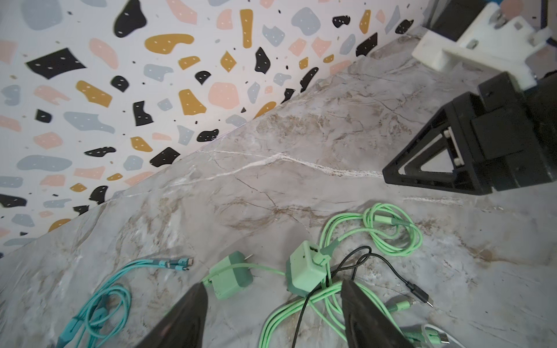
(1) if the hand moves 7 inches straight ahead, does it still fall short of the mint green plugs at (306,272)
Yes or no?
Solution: no
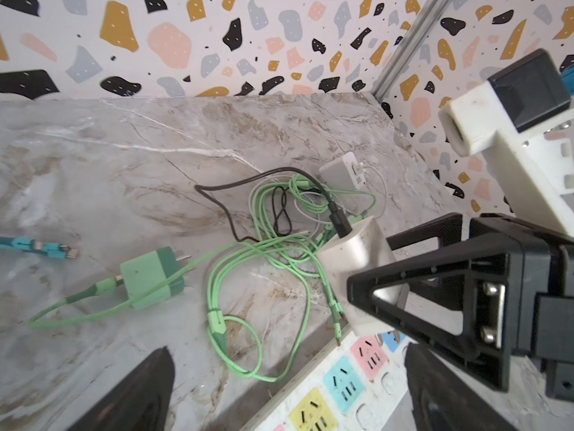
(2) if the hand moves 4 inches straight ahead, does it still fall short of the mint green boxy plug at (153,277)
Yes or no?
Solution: yes
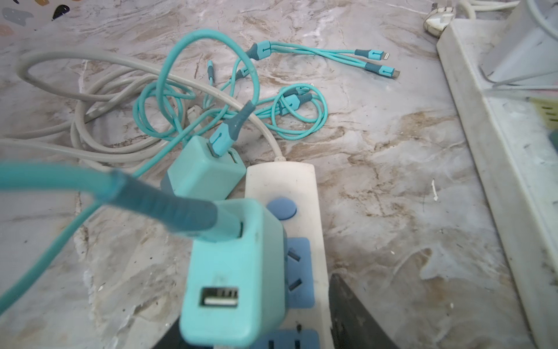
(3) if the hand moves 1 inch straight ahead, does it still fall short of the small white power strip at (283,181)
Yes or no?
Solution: yes
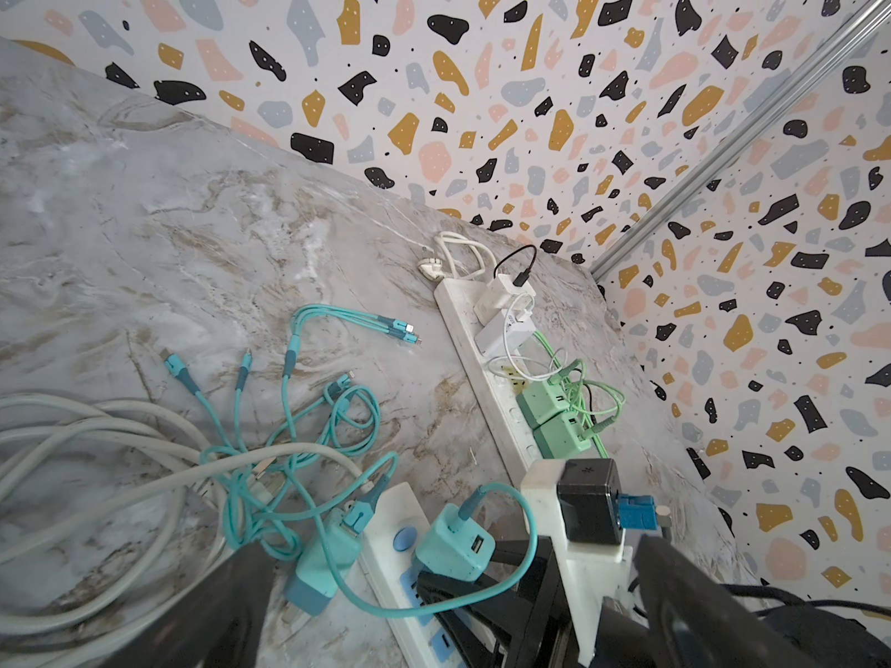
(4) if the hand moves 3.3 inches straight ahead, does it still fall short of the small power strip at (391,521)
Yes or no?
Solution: yes
